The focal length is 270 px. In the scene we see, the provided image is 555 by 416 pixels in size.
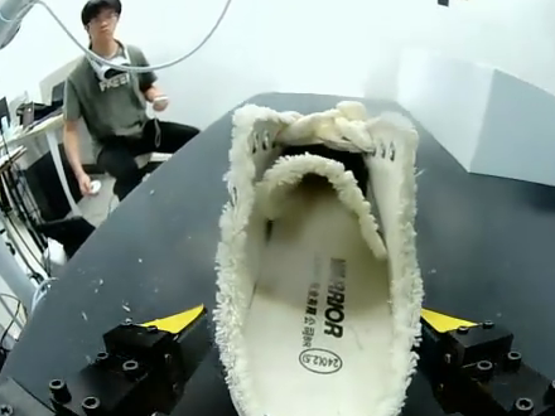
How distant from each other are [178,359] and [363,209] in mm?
98

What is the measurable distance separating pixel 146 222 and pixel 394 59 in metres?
1.285

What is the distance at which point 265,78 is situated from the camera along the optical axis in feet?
4.357

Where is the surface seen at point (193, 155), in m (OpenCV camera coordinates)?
(-0.112, -0.069, 0.338)

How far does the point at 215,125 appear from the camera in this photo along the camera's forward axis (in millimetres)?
445

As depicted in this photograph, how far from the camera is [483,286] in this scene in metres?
0.140

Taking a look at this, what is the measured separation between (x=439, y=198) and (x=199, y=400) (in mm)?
261

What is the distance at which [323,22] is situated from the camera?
1062mm

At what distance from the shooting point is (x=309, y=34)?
1.121m

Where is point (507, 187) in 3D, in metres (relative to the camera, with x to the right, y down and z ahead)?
(0.292, -0.031, 0.247)

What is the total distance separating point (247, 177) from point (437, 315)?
0.301 feet

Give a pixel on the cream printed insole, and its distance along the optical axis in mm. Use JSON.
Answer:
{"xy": [315, 312], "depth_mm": 111}

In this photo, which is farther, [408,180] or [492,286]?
[492,286]

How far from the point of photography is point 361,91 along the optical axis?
121.3 centimetres

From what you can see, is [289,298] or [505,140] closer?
[289,298]

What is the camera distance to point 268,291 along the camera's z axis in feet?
0.384

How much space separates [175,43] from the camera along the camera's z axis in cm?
126.4

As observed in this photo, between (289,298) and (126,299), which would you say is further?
(126,299)
